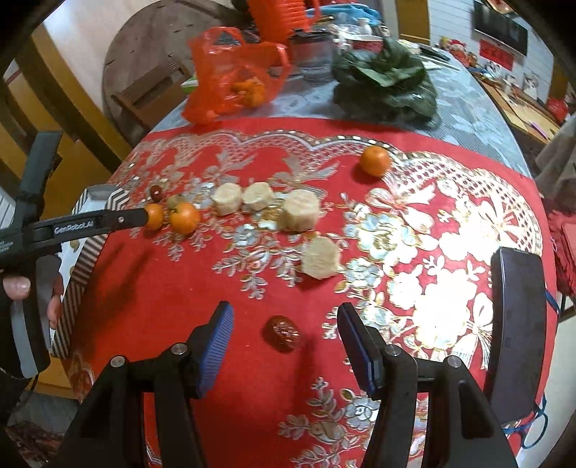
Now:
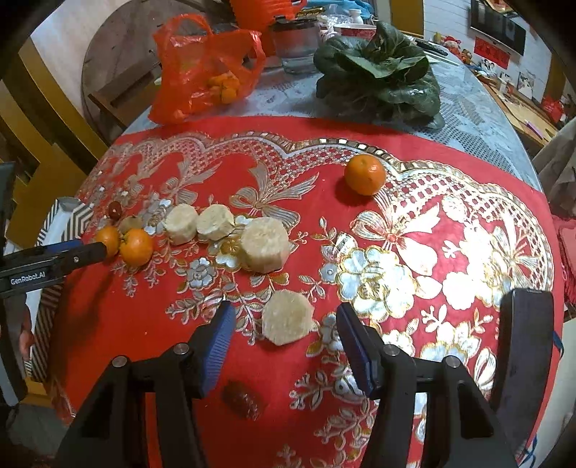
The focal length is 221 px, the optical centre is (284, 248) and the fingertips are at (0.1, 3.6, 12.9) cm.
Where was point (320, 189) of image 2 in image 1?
[340, 172]
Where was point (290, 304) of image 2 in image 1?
[325, 247]
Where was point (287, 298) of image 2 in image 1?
[323, 243]
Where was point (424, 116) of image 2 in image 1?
[423, 117]
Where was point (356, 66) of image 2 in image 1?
[366, 77]
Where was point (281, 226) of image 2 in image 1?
[314, 196]
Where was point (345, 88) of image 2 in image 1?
[357, 94]
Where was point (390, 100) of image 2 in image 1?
[393, 104]
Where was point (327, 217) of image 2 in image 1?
[347, 192]
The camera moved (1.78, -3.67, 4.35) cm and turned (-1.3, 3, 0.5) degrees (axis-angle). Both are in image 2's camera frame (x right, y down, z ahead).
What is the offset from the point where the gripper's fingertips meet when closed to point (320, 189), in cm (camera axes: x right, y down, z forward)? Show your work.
In image 1: (340, 172)
Lens distortion: too large to triangulate
Depth by eye: about 17.7 cm
Right of the camera: about 3.0 cm
Down from the camera: about -4.9 cm
Offset = (right, down, depth) - fingertips = (3.0, -4.9, 17.7) - (0.1, 3.6, 12.9) = (2.9, -8.5, 4.8) cm
Between the fingers? no
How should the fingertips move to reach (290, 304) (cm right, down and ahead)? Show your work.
In image 1: (325, 247)
Lens distortion: small
Corrected for the turn = (325, 247) rotated by (1.3, -3, -0.5) degrees = (313, 242)
Disparity in y = 242 - 304 = -62 px
Pixels from centre = 242 - 248 = -6 px
Depth = (focal length * move down - pixels from centre * move ahead) / disparity = (221 * (-3.67) - (-6) * 4.35) / (-62) = (-811.07 - (-26.1)) / (-62) = -784.97 / (-62) = 12.7 cm
Right of the camera = (x - centre x) * depth / focal length = (290 - 284) * 12.7 / 221 = 0.3 cm
Down from the camera = (y - centre y) * depth / focal length = (304 - 248) * 12.7 / 221 = 3.2 cm
Offset = (right, down, depth) - fingertips = (0.3, 3.2, 12.7) - (0.1, 3.6, 12.9) = (0.2, -0.4, -0.2) cm
Between the fingers? yes
